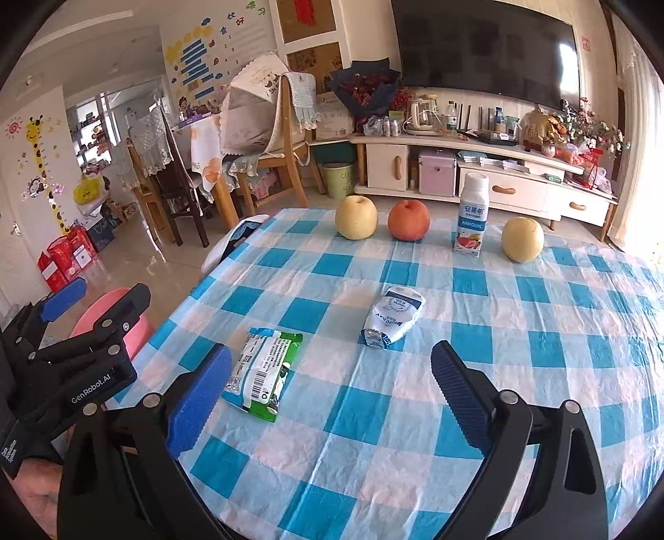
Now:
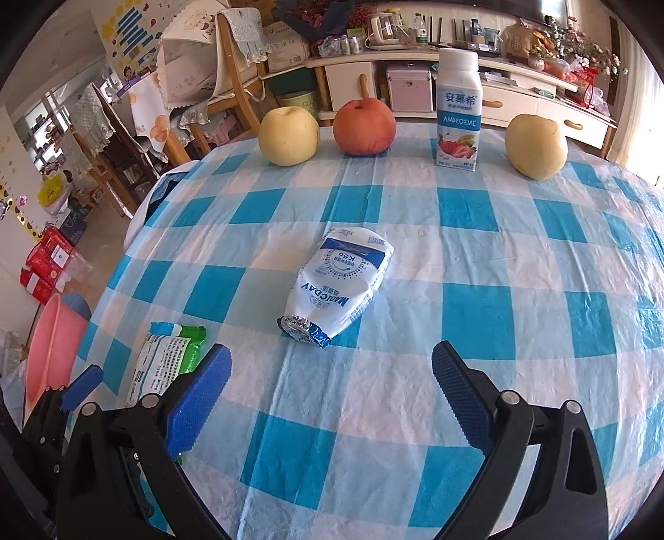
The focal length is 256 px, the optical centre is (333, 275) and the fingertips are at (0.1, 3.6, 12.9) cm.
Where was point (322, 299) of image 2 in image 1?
[387, 323]
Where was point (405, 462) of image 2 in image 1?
[431, 413]
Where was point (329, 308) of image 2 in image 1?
[392, 326]
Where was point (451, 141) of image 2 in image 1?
[465, 237]
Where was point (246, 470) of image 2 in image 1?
[328, 422]
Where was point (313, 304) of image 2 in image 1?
[383, 324]
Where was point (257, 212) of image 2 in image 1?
[333, 268]
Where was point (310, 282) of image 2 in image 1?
[379, 313]
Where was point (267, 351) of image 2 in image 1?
[347, 351]
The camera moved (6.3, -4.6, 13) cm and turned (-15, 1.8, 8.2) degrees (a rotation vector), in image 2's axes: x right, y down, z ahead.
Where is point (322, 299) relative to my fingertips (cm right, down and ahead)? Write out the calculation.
In image 1: (387, 323)
Lens distortion: small
With the camera's turn undone = (387, 323) rotated by (15, -1.8, -8.2) degrees = (380, 248)
Disparity in x = 380 - 322 = 58 px
Pixels from centre = 380 - 333 = 47 px
Depth = (focal length · move right - pixels from centre · move ahead) / disparity = (256 · 6.3 - 47 · 13) / 58 = (1612.8 - 611) / 58 = 1001.8 / 58 = 17.3 cm
Right of the camera = (x - centre x) · depth / focal length = (322 - 333) · 17.3 / 256 = -0.7 cm
Down from the camera = (y - centre y) · depth / focal length = (299 - 275) · 17.3 / 256 = 1.6 cm
Offset = (right, down, depth) - fingertips = (-0.7, 1.6, 17.3) - (0.1, 3.6, 12.9) = (-0.8, -2.0, 4.4) cm
Between the fingers? no
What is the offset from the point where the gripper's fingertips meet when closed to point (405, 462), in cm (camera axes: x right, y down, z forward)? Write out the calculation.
In image 1: (431, 413)
Lens distortion: too large to triangulate
Depth ≈ 11.6 cm
Right of the camera ≈ 4.2 cm
Down from the camera ≈ 11.0 cm
Offset = (right, down, depth) - fingertips = (4.2, 11.0, 11.6) - (0.1, 3.6, 12.9) = (4.1, 7.4, -1.3) cm
Between the fingers? no
